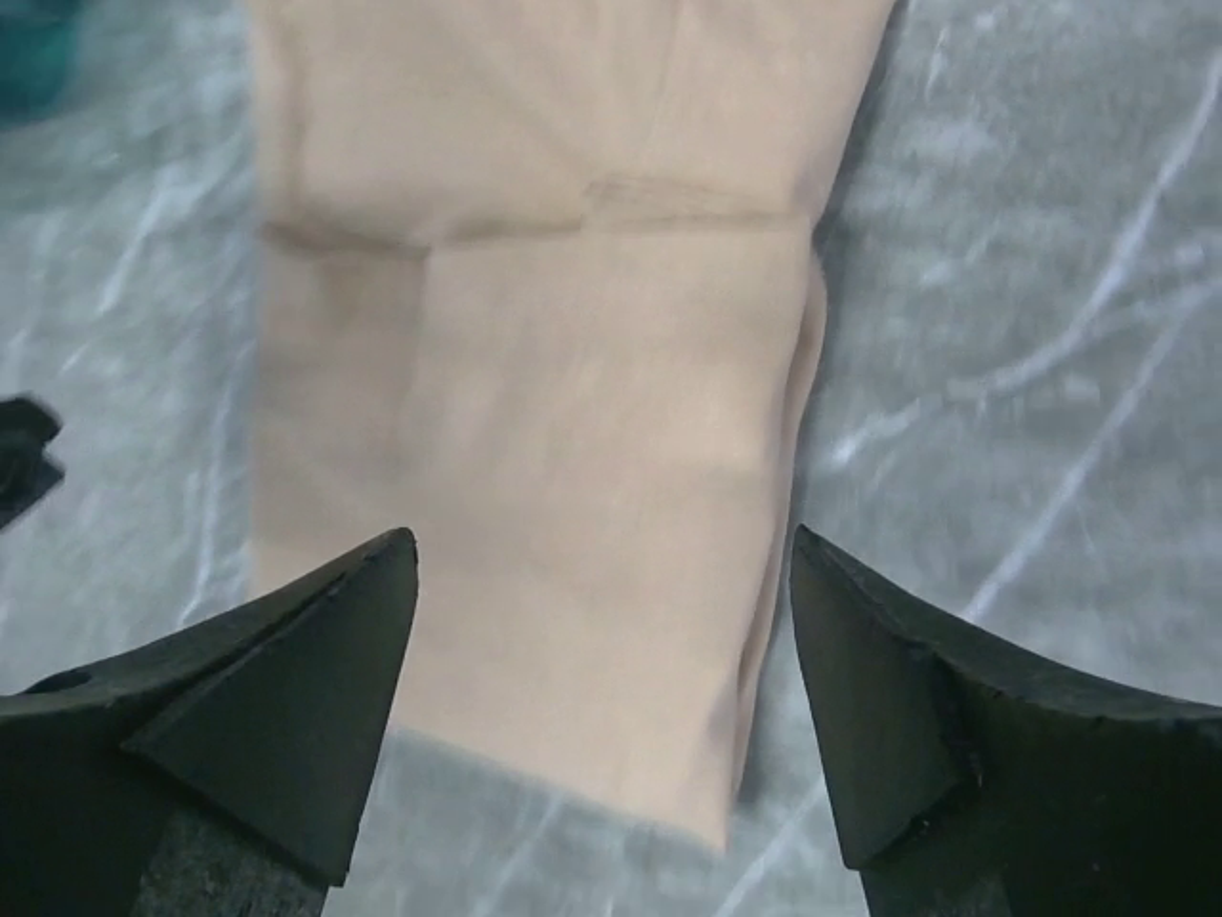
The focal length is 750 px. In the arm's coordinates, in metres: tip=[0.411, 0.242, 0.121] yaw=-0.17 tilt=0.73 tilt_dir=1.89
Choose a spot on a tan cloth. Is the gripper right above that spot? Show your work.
Tan cloth: at (545, 329)
Going straight down, the gripper lands at: (728, 449)
Offset right in the image ≈ -0.068 m
Offset up in the image ≈ 0.034 m
Image right, in the arm's axes = (cos(yaw), sin(yaw)) = (cos(-0.17), sin(-0.17)) = (0.986, -0.169)
Image up, in the arm's axes = (-sin(yaw), cos(yaw)) = (0.169, 0.986)
Move = offset right × image right + offset up × image up = -0.068 × (0.986, -0.169) + 0.034 × (0.169, 0.986) = (-0.061, 0.045) m
Goal = tip + move = (0.411, 0.242) + (-0.061, 0.045) = (0.350, 0.287) m
Distance to move = √((-0.061)² + 0.045²) = 0.076 m
Lined up (within 0.02 m)? 0.076 ≥ 0.02, so no
